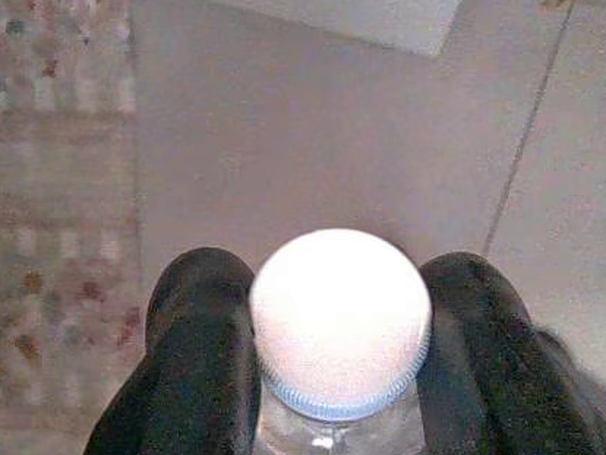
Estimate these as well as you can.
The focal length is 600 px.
Please estimate how far the white cap at (343,312) lies from point (243,31). Use centimetres. Return JSON.
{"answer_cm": 59.0}

How much distance separates the camera from the white cap at (343,312) in centimetres? Return JSON.
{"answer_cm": 8.4}

point (6,228) further than 100 centimetres from cam
Return JSON.
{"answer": false}

Point (596,76) is how far from the camera in centimetres? Return JSON.
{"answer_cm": 58.9}

How far from the camera would you say point (31,256) is in centimetres? Return JSON.
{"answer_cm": 68.8}

